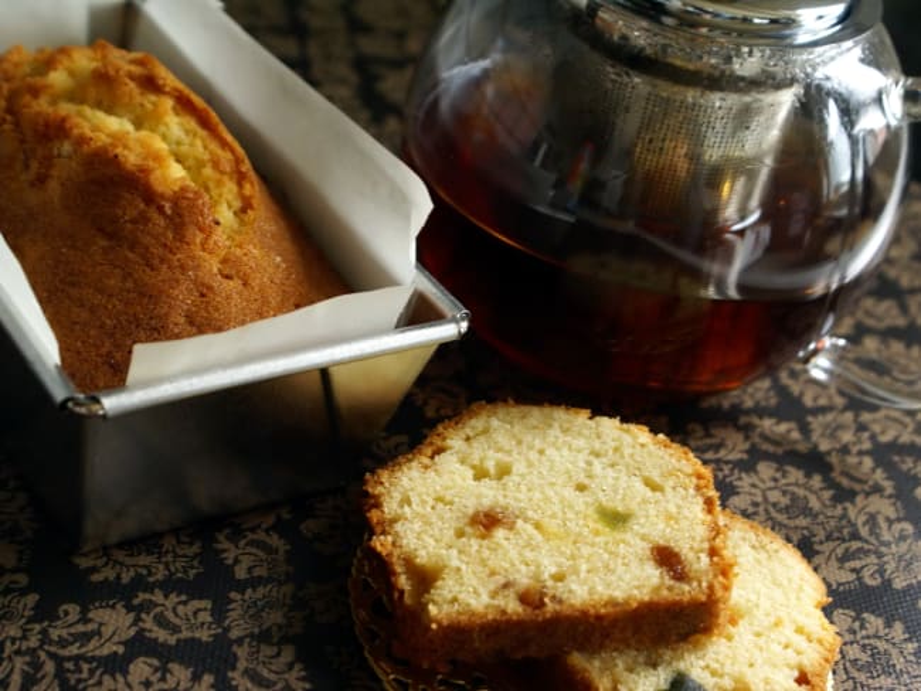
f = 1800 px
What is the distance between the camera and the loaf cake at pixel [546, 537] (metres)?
0.400

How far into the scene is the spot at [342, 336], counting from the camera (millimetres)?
394

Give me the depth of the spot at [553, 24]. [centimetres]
43.5

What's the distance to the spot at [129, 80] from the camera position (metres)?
0.442

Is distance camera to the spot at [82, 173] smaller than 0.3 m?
no

